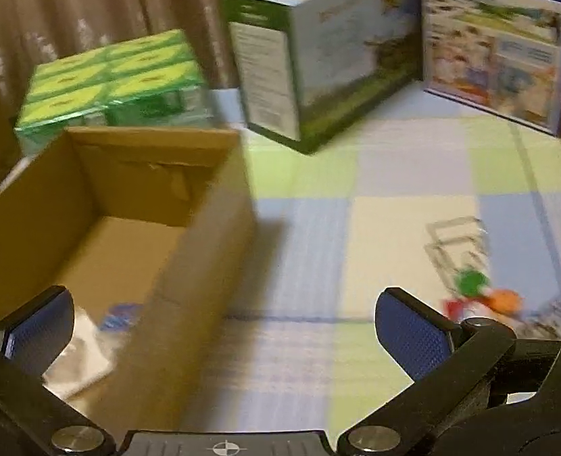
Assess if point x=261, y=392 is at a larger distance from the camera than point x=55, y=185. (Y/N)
N.
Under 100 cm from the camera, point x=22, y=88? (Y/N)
N.
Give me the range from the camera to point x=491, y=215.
About 52.7 cm.
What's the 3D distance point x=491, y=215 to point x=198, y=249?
About 32.9 cm.
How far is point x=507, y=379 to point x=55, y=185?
About 51.8 cm.
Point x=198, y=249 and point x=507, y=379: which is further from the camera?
Point x=198, y=249.
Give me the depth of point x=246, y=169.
About 48.8 cm.
